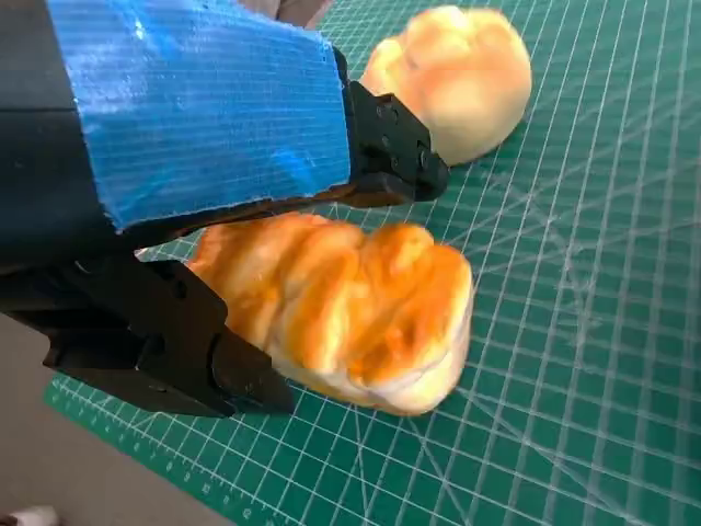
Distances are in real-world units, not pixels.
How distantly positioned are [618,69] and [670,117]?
4.0cm

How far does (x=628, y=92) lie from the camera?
189 mm

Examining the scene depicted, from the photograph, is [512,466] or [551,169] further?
[551,169]

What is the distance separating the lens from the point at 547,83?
0.682ft

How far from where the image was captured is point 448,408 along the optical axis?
14.0 cm

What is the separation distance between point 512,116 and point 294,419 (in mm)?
157

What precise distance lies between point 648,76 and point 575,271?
11.0 cm

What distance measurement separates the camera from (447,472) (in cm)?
13.0

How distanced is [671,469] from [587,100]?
15.5 centimetres

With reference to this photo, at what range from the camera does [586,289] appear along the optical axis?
0.482 feet

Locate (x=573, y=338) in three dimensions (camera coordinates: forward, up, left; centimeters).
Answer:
(14.0, -2.4, -7.3)

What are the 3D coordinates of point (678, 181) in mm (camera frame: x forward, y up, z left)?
(159, 32, -123)

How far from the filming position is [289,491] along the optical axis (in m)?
0.141

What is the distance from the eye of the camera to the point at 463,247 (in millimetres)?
172

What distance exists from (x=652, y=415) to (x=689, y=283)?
0.155 ft

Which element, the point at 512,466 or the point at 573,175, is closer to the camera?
the point at 512,466

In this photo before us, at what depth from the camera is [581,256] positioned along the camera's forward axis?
0.154m

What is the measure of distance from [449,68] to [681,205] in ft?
0.339

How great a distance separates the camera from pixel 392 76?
19.4cm

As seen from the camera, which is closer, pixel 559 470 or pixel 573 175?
pixel 559 470

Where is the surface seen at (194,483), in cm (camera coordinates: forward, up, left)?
(15.1, -7.7, 5.5)
